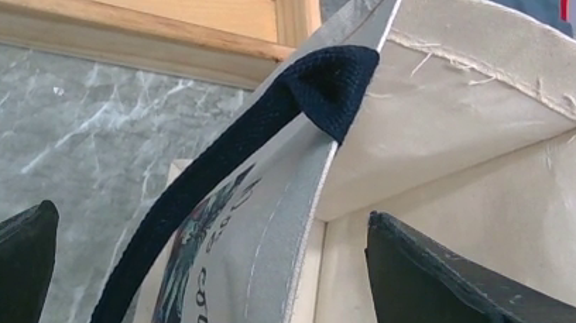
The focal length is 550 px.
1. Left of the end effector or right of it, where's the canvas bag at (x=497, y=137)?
Right.
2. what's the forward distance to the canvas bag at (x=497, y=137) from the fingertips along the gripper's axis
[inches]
3.9 inches.
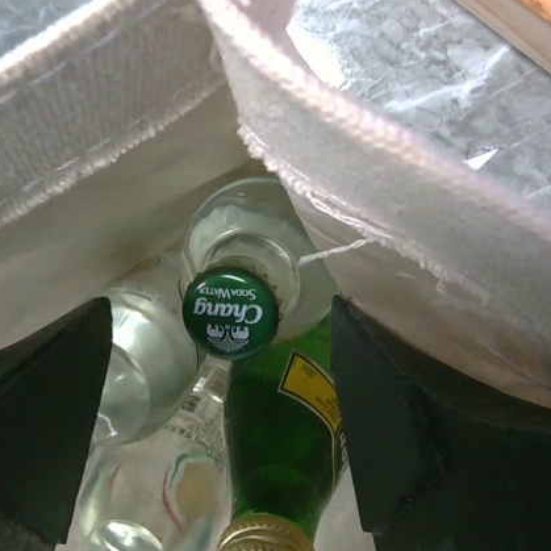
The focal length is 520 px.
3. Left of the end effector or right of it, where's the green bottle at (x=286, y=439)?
Right.
